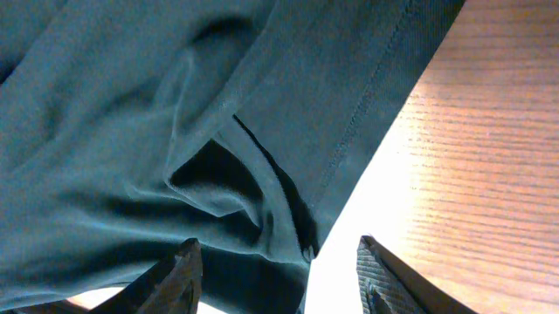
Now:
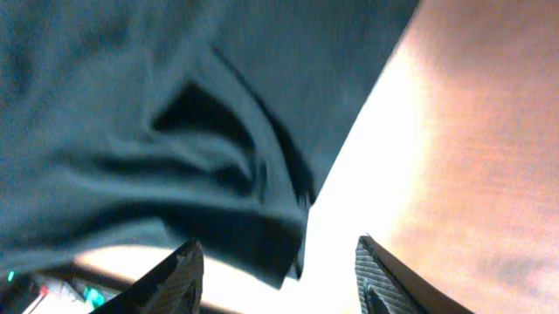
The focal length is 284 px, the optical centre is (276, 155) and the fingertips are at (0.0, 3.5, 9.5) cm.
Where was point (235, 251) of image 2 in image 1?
[238, 302]
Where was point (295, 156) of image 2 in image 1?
[301, 210]
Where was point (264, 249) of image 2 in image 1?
[266, 300]
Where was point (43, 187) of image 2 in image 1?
[52, 224]
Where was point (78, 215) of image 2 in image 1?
[82, 253]
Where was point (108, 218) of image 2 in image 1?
[113, 258]
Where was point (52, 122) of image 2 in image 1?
[72, 164]
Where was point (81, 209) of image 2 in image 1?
[86, 248]
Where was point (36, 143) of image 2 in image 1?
[53, 182]
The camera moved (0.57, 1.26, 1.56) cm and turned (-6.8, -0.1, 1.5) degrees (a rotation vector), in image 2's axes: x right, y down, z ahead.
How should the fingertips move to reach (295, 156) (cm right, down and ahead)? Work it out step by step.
Same point in image 1: (301, 210)
Lens distortion: small
With the camera's turn undone = (301, 210) rotated by (6.8, 0.1, -1.5) degrees = (302, 175)
Disparity in y = 175 - 156 = 19 px
Pixels from centre = 175 - 155 = 20 px
Depth = (focal length · move down - pixels from centre · move ahead) / disparity = (284 · 1.26 - 20 · 1.56) / 19 = (357.84 - 31.2) / 19 = 326.64 / 19 = 17.2 cm
Right of the camera = (x - centre x) · depth / focal length = (295 - 276) · 17.2 / 284 = 1.2 cm
Down from the camera = (y - centre y) · depth / focal length = (156 - 155) · 17.2 / 284 = 0.1 cm
Offset = (right, down, depth) - fingertips = (1.2, 0.1, 17.2) - (0.0, 3.5, 9.5) = (1.2, -3.4, 7.7) cm
Between the fingers? no
